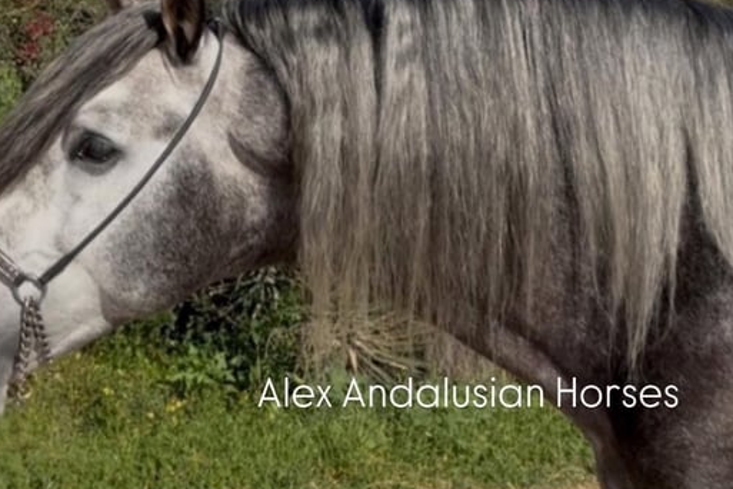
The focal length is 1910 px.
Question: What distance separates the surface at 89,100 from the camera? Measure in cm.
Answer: 236.9 cm

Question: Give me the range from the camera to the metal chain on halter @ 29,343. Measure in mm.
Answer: 2411 mm

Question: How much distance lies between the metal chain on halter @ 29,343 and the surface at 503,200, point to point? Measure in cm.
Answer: 62.3 cm

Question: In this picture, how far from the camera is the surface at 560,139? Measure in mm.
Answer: 2388 mm

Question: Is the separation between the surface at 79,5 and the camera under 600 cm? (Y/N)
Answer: Y

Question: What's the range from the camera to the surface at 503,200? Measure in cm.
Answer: 238.7 cm

